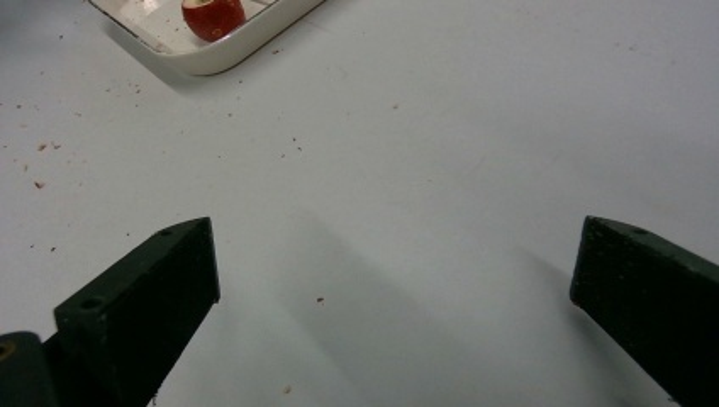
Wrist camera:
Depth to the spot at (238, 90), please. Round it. 0.18 m
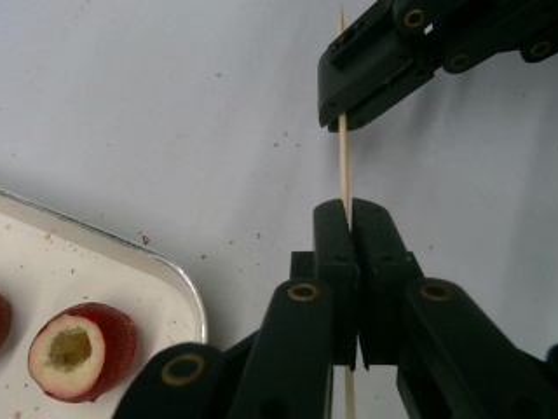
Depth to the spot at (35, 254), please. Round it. 0.16 m
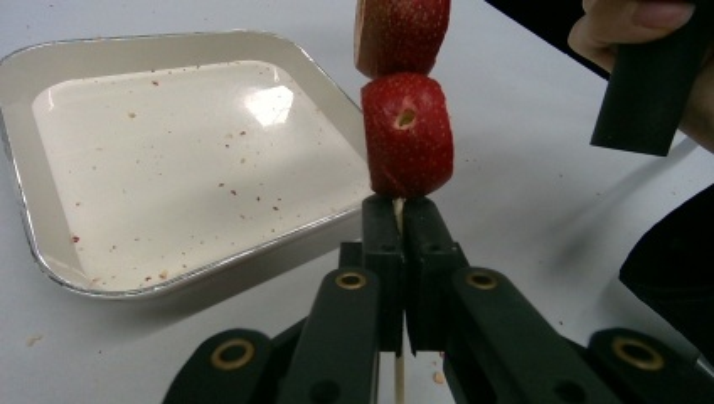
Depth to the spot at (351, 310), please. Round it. 0.06 m
